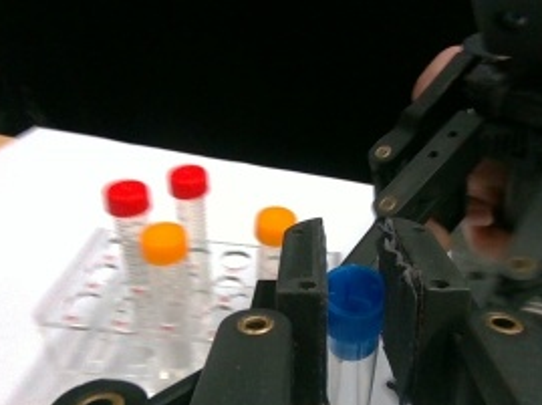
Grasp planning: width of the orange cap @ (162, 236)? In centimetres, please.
1.9 centimetres

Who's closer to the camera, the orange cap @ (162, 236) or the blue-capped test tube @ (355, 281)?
the blue-capped test tube

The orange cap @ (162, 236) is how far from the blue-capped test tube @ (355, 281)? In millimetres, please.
130 millimetres

